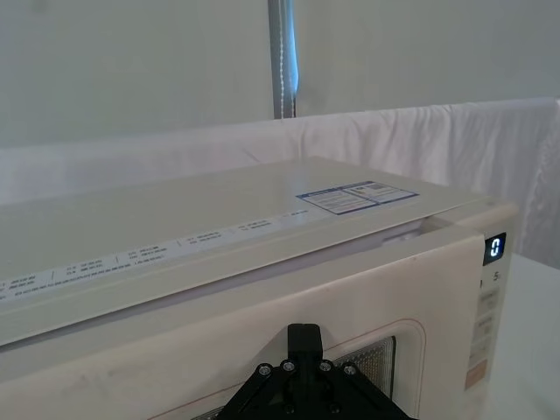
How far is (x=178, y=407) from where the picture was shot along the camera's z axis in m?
0.164

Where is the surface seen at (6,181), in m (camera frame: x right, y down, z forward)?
(-0.326, -0.034, 0.405)

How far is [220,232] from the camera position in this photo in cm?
24.8

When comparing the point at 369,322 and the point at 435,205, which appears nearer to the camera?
the point at 369,322

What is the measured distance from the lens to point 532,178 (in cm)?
92.1

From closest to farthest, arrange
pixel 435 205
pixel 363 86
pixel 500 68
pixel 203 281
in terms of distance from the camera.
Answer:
pixel 203 281, pixel 435 205, pixel 363 86, pixel 500 68

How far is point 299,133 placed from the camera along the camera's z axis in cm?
56.9

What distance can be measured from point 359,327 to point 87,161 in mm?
403

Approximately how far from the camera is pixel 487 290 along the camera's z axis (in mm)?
291

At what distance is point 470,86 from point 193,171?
3.130 ft

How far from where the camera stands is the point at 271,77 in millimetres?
788

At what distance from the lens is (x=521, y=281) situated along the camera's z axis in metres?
0.627

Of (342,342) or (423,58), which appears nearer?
(342,342)

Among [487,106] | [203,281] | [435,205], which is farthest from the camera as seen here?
[487,106]

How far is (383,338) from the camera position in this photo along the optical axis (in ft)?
0.672

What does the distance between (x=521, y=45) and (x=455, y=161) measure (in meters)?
0.652

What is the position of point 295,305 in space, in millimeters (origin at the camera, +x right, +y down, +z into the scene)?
(6, 48, 175)

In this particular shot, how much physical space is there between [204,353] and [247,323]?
2.4cm

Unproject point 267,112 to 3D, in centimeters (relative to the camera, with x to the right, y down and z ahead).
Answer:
(-3.5, -22.8, 80.5)

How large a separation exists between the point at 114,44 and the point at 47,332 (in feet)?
2.074

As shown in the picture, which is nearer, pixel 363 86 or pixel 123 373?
pixel 123 373

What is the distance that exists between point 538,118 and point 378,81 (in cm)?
40.6

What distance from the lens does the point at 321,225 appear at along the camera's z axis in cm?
25.3
